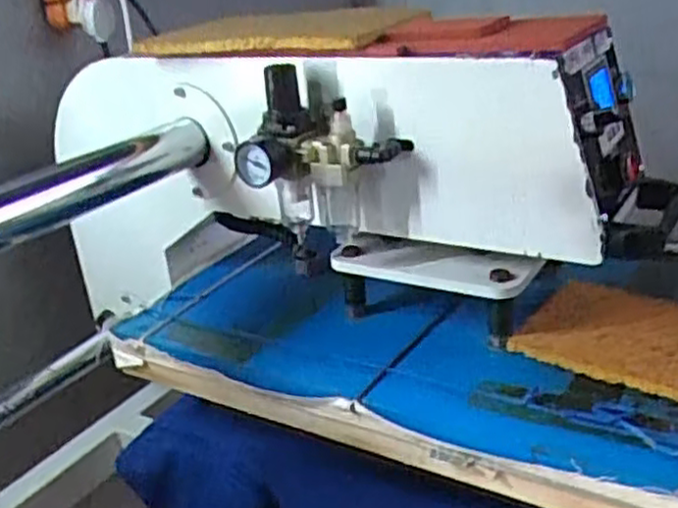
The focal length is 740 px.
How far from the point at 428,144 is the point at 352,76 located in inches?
3.36

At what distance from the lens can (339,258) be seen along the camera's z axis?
71.4 cm

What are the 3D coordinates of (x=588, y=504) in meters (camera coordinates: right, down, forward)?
(0.179, 0.180, 0.538)

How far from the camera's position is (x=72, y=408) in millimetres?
1058

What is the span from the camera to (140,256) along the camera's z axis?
892mm

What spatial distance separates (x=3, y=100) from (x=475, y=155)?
82.8cm

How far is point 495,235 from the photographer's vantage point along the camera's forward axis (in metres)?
0.623

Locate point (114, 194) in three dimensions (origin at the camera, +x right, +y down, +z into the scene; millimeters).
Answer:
(-240, -64, 793)

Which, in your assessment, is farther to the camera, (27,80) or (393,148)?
(27,80)

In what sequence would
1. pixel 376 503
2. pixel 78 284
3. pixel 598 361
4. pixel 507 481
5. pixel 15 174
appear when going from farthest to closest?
1. pixel 15 174
2. pixel 78 284
3. pixel 376 503
4. pixel 598 361
5. pixel 507 481

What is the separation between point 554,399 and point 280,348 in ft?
0.845

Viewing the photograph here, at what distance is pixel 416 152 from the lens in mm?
626

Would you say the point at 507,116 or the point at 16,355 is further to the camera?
the point at 16,355

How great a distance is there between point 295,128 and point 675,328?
37.3cm

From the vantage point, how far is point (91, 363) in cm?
84.0

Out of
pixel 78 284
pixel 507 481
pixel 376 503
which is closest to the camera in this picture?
pixel 507 481

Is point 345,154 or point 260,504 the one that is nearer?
point 345,154

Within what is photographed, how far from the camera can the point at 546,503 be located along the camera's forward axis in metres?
0.561

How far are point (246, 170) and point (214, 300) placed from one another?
0.238 meters

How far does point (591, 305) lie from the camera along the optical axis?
708mm

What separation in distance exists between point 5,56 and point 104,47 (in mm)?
187

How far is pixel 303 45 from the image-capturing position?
636 millimetres

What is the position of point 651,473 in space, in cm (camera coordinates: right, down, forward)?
(21.2, 14.9, 51.0)
